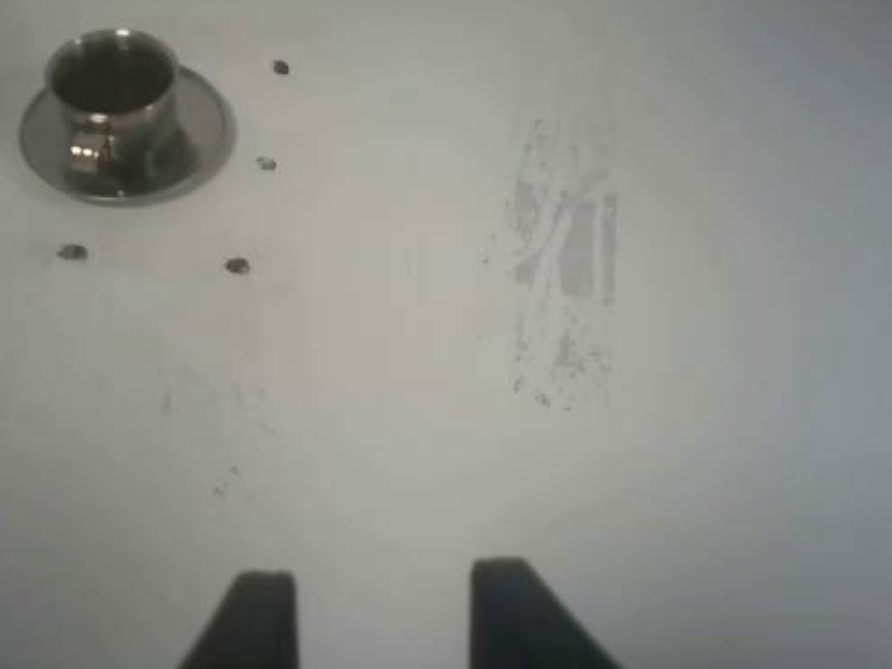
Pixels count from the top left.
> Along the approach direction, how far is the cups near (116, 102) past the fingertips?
383 mm
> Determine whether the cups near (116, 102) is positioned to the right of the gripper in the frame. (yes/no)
no
